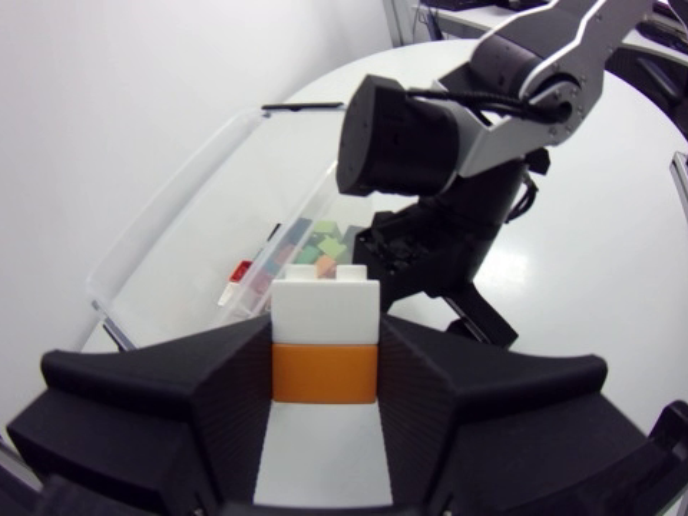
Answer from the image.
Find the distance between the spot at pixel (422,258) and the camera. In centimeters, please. 18.9
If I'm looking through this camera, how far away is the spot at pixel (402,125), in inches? 5.8
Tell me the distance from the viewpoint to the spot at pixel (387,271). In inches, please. 7.3
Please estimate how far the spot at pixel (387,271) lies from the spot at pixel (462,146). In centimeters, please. 8.1
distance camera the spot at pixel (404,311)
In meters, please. 0.345
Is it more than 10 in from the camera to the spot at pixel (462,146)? no
